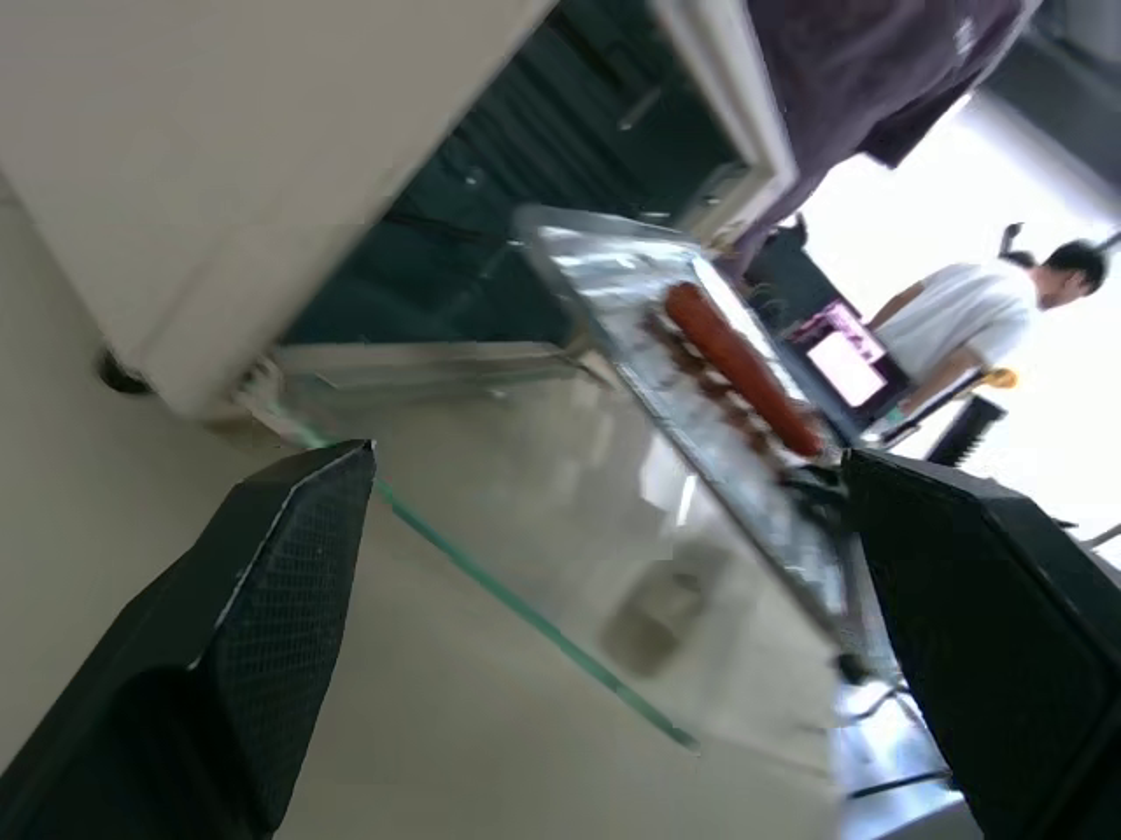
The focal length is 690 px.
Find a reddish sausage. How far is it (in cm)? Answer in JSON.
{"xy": [690, 310], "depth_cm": 25.8}
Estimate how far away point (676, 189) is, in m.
0.38
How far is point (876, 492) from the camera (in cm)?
9.4
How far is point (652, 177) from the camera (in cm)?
38.0
